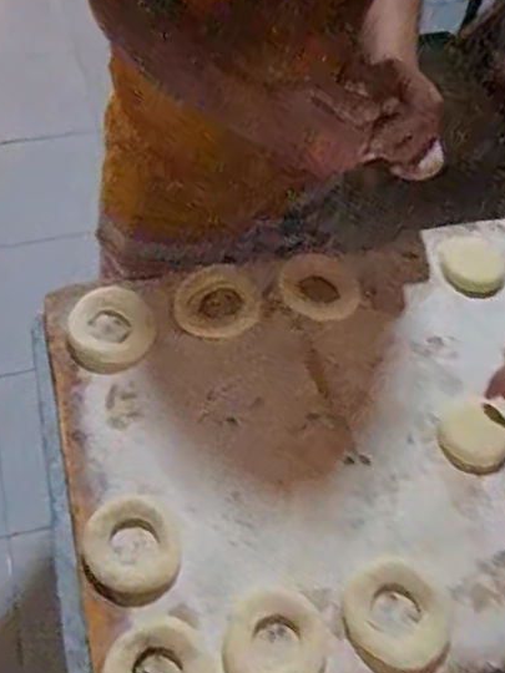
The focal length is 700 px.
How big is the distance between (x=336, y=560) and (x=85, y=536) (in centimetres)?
20.2

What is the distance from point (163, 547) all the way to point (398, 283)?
35.5cm

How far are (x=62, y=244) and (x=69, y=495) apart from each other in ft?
4.605

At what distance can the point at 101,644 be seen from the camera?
505 mm

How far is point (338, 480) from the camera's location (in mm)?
594

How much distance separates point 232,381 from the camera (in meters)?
0.636

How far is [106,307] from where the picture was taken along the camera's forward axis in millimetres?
665

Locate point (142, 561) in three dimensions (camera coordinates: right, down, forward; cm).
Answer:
(-8.7, 17.9, 54.0)

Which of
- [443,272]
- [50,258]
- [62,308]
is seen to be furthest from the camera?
[50,258]

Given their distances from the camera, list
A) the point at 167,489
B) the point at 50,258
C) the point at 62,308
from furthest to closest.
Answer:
the point at 50,258 → the point at 62,308 → the point at 167,489

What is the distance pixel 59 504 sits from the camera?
1.902 feet

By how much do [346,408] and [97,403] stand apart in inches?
8.81

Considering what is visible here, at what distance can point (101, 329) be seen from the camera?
654mm

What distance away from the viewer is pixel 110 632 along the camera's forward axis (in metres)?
0.510

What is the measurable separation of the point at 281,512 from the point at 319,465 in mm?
56

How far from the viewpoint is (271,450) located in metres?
0.604

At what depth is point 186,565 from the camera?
1.777 feet

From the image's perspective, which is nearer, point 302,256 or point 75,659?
point 75,659

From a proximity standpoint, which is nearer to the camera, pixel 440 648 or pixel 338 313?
pixel 440 648

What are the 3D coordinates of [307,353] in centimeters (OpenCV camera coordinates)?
(5.1, 1.7, 66.3)

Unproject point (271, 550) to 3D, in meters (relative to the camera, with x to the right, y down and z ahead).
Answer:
(0.015, 0.173, 0.554)

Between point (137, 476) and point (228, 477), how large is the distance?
0.077 metres
